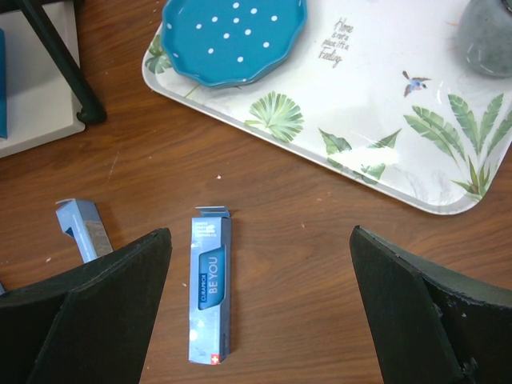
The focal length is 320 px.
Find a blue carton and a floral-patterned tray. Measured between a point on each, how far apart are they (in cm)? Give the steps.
Blue carton: pixel (210, 247), depth ≈ 35.3 cm
Floral-patterned tray: pixel (374, 99), depth ≈ 36.1 cm
Gap across the image ≈ 25.1 cm
Depth gap = 36.1 - 35.3 = 0.8 cm
Straight-line distance = sqrt(gap across the image^2 + depth gap^2) = sqrt(25.1^2 + 0.8^2) = 25.1 cm
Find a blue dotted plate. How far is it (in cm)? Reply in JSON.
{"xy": [225, 43], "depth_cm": 40.3}
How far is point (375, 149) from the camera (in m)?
0.35
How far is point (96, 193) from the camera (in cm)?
43.6
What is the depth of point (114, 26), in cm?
47.1
